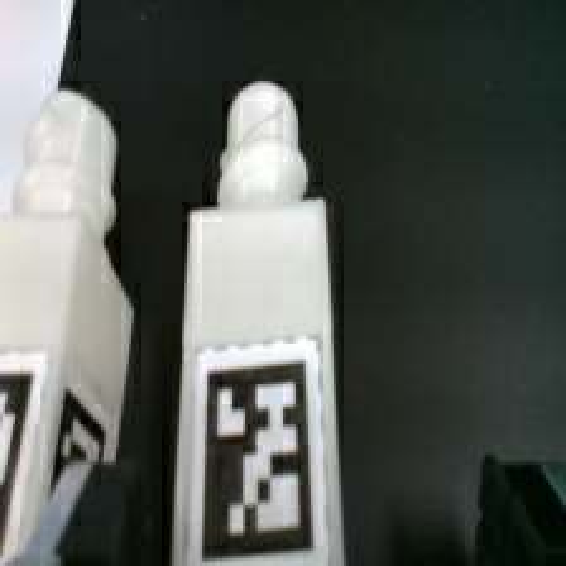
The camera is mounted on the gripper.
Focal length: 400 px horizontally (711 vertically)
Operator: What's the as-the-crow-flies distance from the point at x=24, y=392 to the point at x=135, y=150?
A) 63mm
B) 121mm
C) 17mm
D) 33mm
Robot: A) 63mm
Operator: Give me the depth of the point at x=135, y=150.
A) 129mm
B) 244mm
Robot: A) 129mm
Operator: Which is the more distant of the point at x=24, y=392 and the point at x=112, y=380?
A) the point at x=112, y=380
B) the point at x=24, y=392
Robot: A) the point at x=112, y=380
